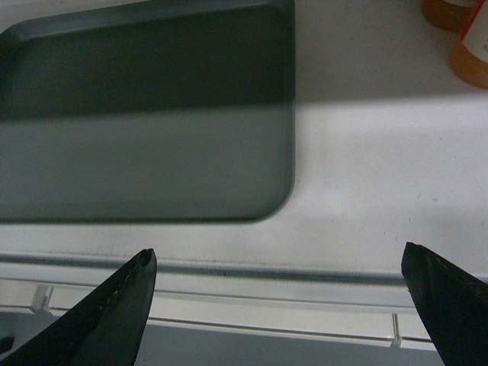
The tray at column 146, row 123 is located 21.2 centimeters from the end effector's fingertips.
